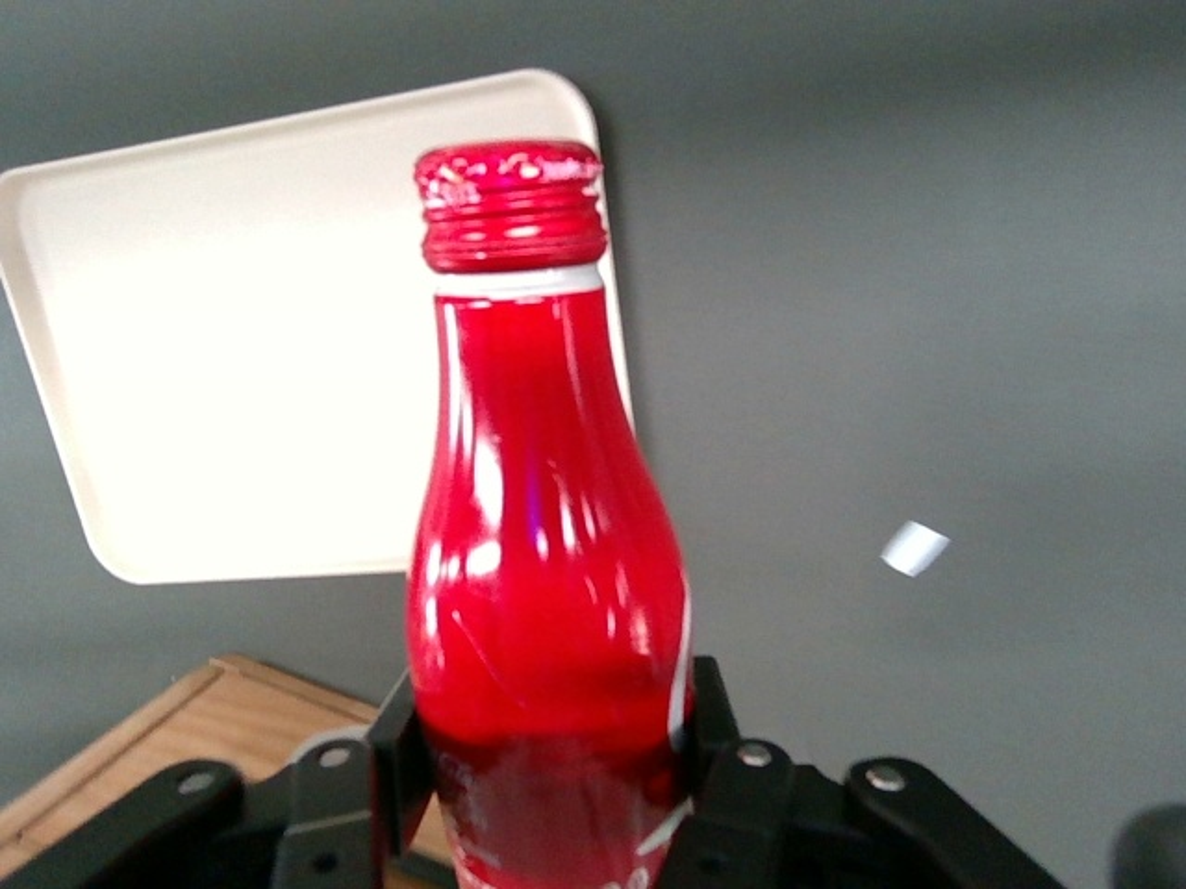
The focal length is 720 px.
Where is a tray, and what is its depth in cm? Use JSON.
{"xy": [262, 389], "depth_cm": 42.4}
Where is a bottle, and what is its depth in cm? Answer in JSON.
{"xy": [542, 576], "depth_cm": 10.7}
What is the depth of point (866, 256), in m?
0.356
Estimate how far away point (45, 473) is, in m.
0.463
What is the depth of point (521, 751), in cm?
11.3
